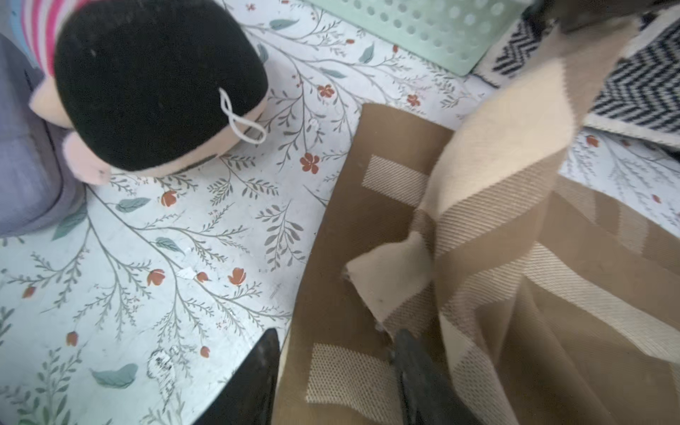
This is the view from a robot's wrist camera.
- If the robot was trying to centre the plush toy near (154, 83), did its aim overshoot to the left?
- no
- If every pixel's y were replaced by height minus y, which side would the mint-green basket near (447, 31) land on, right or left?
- right
